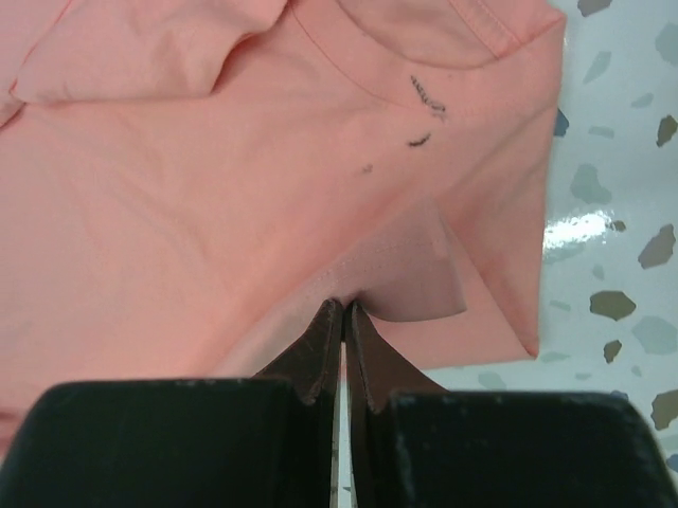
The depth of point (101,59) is 0.212m.
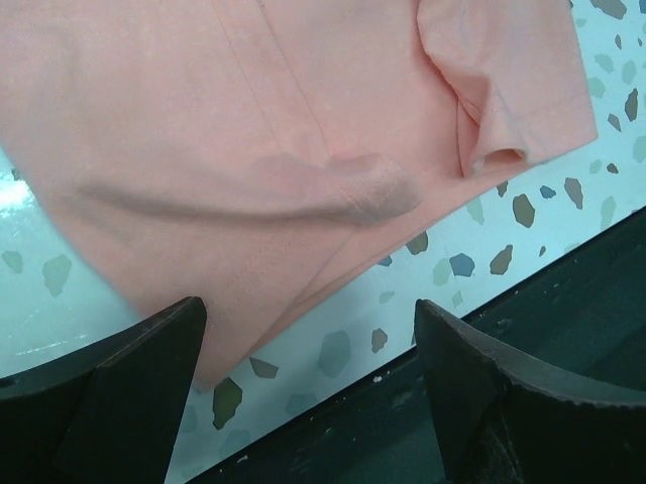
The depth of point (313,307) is 0.170m.
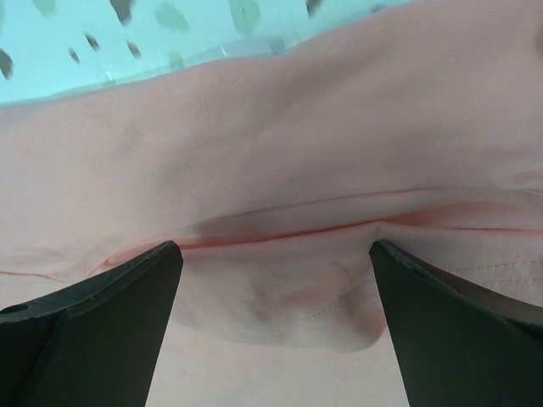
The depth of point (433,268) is 0.107m.
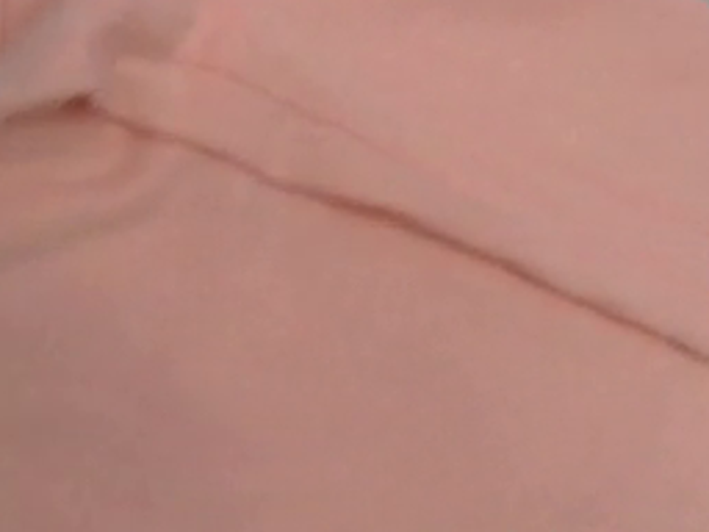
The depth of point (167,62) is 0.276m.
